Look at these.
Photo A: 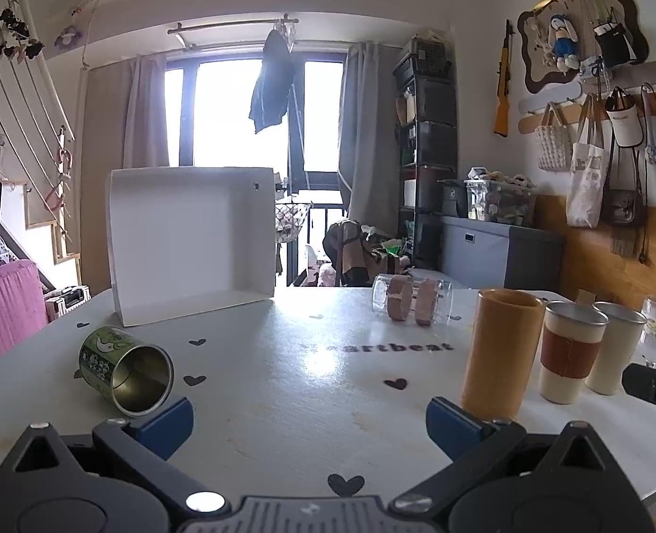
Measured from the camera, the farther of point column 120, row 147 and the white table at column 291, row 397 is point column 120, row 147.
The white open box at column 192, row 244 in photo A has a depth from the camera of 69.2 centimetres.
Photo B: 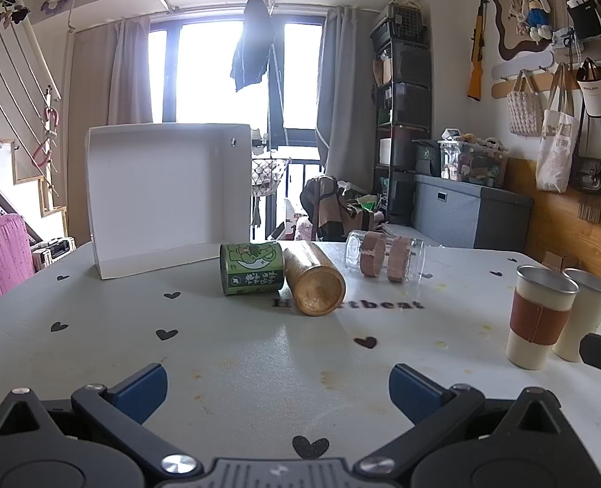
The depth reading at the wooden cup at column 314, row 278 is 42.1 centimetres.
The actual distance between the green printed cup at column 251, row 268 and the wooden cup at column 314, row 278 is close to 9.1 centimetres.
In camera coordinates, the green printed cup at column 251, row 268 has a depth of 45.5 centimetres.
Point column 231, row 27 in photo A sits 208.6 centimetres from the camera.
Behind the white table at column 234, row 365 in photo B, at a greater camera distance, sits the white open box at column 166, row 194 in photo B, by 34.4 centimetres.
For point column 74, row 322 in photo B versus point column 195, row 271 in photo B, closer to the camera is point column 74, row 322 in photo B.
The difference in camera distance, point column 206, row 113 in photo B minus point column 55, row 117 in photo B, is 99.1 centimetres.
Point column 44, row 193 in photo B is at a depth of 162.6 centimetres.
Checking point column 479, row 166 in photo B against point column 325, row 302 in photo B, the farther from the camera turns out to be point column 479, row 166 in photo B.
